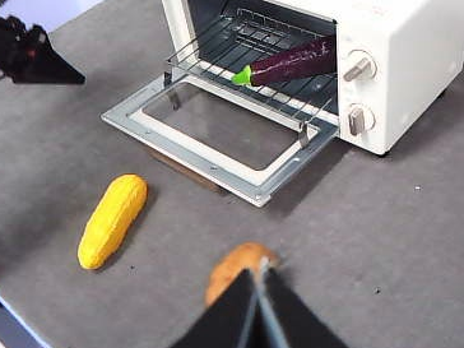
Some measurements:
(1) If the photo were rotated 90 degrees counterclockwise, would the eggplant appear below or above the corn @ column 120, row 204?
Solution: above
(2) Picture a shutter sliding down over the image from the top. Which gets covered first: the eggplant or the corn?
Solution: the eggplant
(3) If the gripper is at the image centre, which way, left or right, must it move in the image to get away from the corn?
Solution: right
